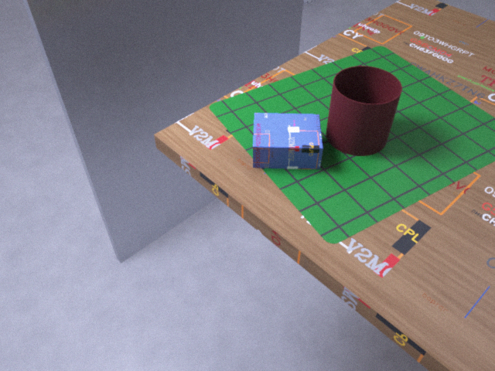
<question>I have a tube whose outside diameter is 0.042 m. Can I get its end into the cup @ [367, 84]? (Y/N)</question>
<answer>Y</answer>
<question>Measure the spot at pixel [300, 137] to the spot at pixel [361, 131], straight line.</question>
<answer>~0.079 m</answer>
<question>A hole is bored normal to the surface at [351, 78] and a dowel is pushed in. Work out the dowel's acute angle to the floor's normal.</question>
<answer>~90°</answer>
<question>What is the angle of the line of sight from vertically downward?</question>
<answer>~44°</answer>
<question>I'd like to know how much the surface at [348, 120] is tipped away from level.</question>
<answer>~90°</answer>
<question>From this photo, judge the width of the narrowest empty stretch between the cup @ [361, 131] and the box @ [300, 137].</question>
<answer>~0.013 m</answer>
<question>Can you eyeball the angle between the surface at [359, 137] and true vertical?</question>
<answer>~1°</answer>
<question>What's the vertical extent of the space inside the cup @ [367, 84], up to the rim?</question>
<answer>~0.081 m</answer>
